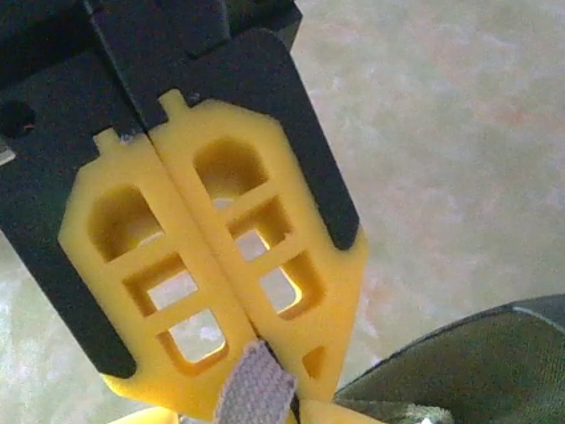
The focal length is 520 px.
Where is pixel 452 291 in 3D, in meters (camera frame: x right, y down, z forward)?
(0.078, 0.037, 0.245)

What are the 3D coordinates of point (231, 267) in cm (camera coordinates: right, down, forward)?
(-0.8, 0.9, 8.3)

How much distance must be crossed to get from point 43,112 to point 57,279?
0.083 ft

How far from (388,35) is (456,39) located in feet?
0.145

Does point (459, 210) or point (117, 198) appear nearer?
point (117, 198)

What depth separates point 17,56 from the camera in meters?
0.076

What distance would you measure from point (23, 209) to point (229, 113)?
0.112 ft

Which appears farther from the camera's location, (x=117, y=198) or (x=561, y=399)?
(x=561, y=399)

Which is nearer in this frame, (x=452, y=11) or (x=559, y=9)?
(x=559, y=9)

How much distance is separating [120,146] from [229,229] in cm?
2.1

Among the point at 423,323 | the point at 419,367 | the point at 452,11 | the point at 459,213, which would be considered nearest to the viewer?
the point at 419,367

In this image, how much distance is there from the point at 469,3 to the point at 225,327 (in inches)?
12.58

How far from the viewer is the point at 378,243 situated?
0.895 feet

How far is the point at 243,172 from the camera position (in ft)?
0.288

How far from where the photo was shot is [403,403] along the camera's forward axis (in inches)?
7.63

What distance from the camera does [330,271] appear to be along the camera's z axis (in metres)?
0.089

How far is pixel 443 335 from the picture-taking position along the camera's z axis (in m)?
0.204

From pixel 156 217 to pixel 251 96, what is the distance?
0.024 m

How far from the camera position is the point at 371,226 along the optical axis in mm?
280

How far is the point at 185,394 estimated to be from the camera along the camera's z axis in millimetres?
84

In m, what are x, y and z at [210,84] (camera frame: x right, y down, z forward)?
(-0.011, -0.019, 0.079)

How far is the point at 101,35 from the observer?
0.241 feet

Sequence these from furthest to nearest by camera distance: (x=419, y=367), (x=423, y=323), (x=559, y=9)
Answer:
(x=559, y=9), (x=423, y=323), (x=419, y=367)
